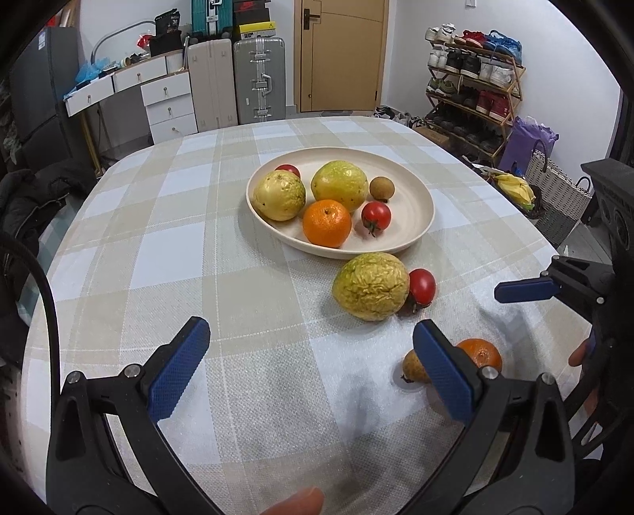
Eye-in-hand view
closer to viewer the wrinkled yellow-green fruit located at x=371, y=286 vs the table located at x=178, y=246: The wrinkled yellow-green fruit
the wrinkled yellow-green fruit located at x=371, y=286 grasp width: 5.4 centimeters
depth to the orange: 13.1 centimeters
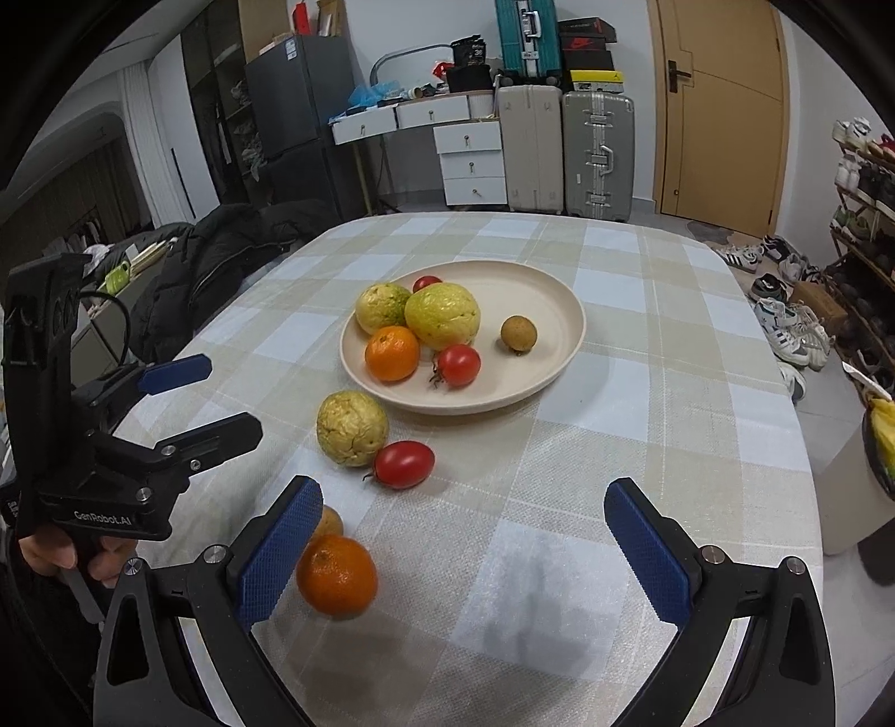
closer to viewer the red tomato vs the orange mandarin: The orange mandarin
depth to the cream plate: 29.2 centimeters
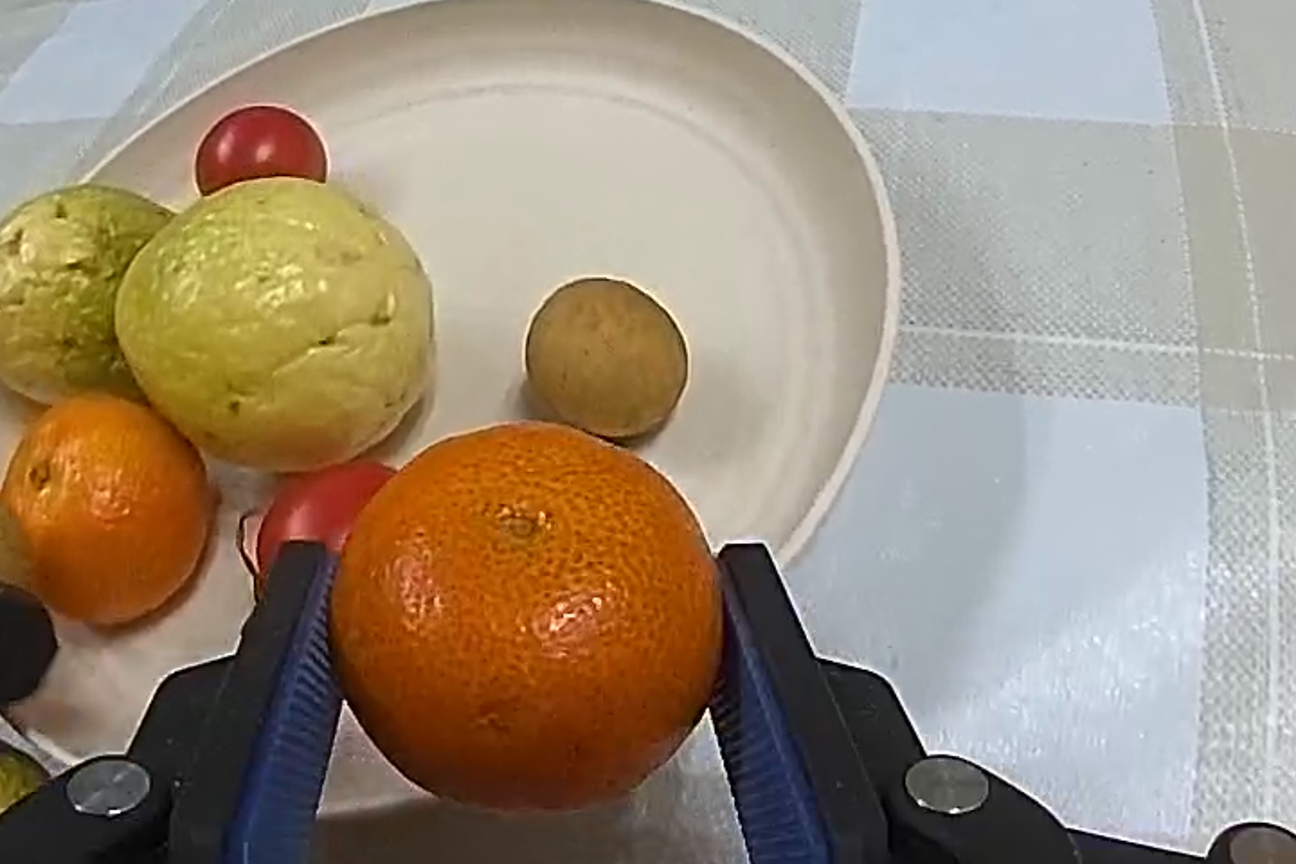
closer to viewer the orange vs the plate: The orange
